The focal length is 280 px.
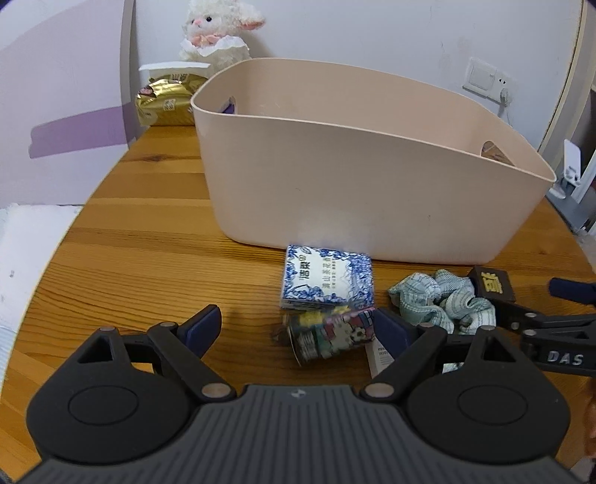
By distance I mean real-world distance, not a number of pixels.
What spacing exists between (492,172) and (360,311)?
0.403ft

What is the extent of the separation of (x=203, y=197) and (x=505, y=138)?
1.090 feet

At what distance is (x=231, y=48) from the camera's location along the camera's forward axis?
38.1 cm

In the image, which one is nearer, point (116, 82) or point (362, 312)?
point (362, 312)

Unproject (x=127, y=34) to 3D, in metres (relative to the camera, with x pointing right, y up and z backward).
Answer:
(-0.371, 0.450, -0.384)

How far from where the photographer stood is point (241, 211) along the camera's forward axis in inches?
7.65

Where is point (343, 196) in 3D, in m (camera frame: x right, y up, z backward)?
(0.027, 0.029, -0.170)

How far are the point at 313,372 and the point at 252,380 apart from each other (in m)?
0.039

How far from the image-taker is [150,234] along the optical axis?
230 mm

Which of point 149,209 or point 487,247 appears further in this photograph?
point 149,209

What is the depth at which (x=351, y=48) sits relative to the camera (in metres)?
0.490

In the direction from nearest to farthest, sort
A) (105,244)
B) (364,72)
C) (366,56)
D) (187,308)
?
(187,308) → (105,244) → (364,72) → (366,56)

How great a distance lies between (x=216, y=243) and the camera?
23.0 centimetres

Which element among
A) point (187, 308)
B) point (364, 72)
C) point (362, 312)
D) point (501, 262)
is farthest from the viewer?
point (364, 72)

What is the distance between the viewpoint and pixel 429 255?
0.214 metres

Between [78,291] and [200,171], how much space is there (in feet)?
0.622

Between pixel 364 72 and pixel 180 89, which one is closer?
pixel 364 72

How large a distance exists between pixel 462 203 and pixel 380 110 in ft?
0.653

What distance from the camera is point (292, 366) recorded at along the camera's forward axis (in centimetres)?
16.5

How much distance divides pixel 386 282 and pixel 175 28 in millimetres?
638

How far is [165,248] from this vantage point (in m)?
0.222

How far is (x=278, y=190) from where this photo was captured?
0.568 ft

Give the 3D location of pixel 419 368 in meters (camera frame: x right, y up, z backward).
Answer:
(0.034, -0.036, -0.069)
